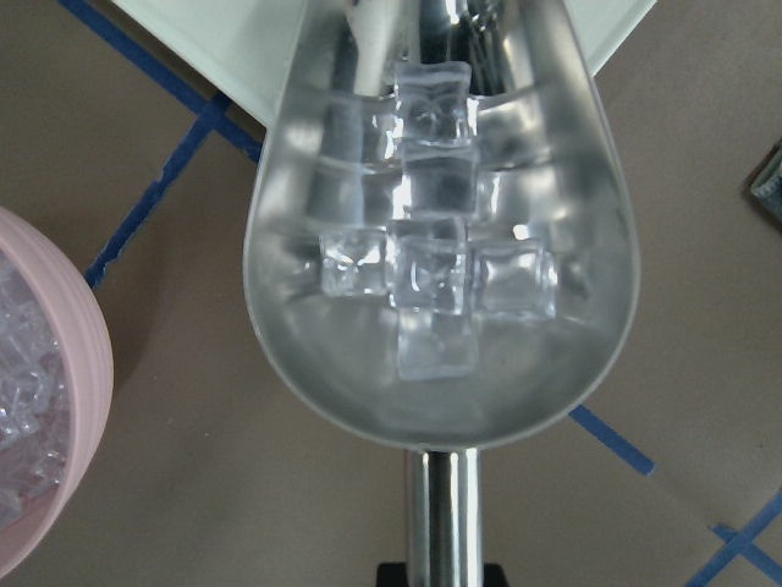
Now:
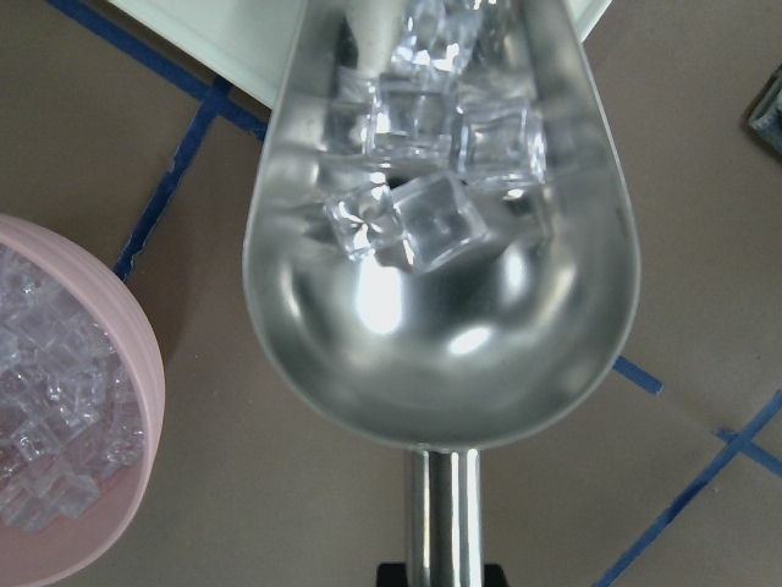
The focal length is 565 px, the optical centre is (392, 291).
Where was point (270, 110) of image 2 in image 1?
[266, 127]
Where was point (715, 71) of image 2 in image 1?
[717, 136]
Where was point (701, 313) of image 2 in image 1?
[699, 389]
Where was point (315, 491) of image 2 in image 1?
[264, 546]
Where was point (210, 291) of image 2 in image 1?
[180, 309]
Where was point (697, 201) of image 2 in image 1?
[696, 266]
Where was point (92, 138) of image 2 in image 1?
[85, 140]
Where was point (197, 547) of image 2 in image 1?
out of view
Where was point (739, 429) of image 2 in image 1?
[739, 527]
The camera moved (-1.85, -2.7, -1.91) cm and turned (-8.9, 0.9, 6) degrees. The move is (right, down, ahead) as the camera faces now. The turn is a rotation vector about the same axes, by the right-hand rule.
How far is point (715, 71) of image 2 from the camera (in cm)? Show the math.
Same point in image 1: (717, 136)
Lens distortion: small
Corrected for the turn = (717, 136) rotated by (8.9, -0.9, -6) degrees = (701, 3)
Shift in y = 3 - 71 = -68 px
Pixels from centre = 3 - 291 = -288 px
Depth = (focal length · move down - pixels from centre · move ahead) / shift = (565 · (-2.7) - (-288) · (-1.91)) / (-68) = (-1525.5 - 550.08) / (-68) = -2075.58 / (-68) = 30.5 cm
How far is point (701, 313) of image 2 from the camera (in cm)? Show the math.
Same point in image 1: (699, 389)
Lens distortion: small
Corrected for the turn = (699, 389) rotated by (8.9, -0.9, -6) degrees = (688, 269)
Shift in y = 269 - 313 = -44 px
Pixels from centre = 269 - 291 = -22 px
Depth = (focal length · move down - pixels from centre · move ahead) / shift = (565 · (-2.7) - (-22) · (-1.91)) / (-44) = (-1525.5 - 42.02) / (-44) = -1567.52 / (-44) = 35.6 cm
